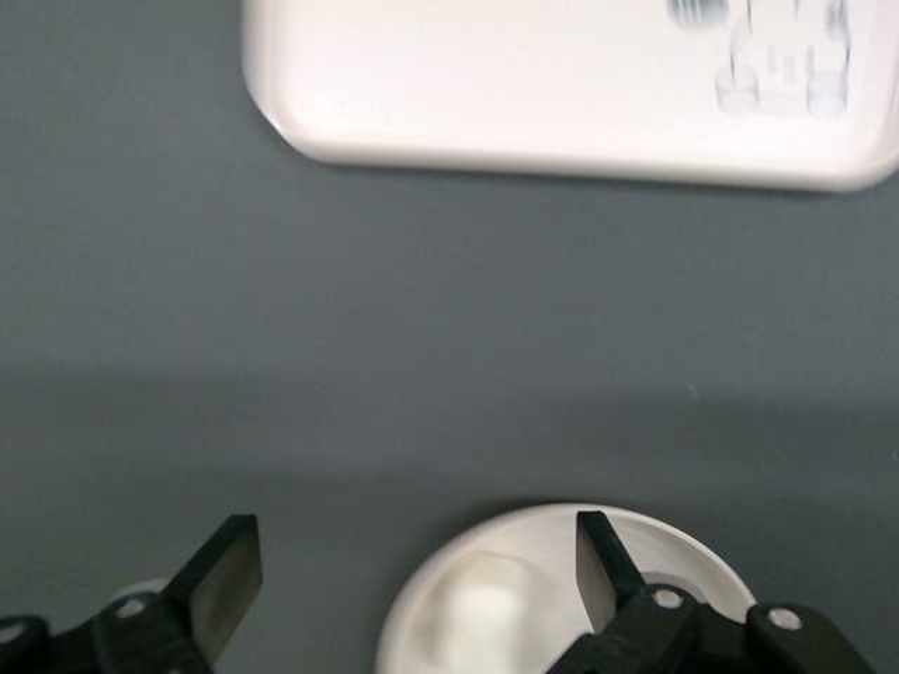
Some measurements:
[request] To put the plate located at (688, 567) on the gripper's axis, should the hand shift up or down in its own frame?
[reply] It's down in the gripper's frame.
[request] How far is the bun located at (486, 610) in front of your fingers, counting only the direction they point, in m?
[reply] 0.119 m from the fingertips.
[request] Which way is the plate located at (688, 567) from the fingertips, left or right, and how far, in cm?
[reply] Looks like 13.1 cm to the right.
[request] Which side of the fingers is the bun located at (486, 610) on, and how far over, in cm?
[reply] Should be 2.8 cm to the right.
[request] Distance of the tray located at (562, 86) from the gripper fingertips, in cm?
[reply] It measures 21.3 cm.
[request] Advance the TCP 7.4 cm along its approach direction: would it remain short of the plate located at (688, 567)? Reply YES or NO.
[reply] YES
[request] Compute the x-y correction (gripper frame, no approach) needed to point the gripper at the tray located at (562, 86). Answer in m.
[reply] Go 0.061 m to the right and 0.174 m up.
